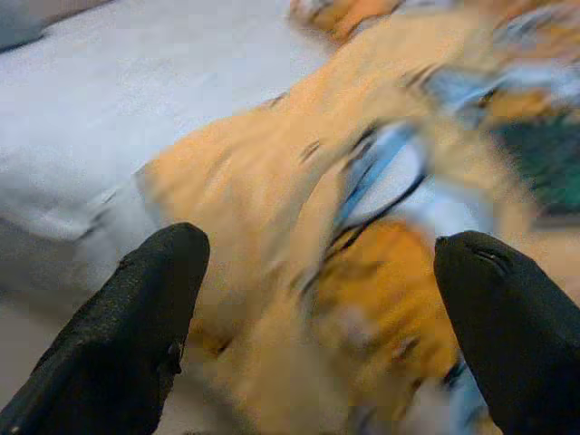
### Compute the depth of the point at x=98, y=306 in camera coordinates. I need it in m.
Its depth is about 0.06 meters.

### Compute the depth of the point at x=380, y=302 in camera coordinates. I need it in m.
Roughly 0.31 meters.

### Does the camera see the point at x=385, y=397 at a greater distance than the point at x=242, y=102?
No

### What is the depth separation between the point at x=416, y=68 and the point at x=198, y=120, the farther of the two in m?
Around 0.12 meters, I think.

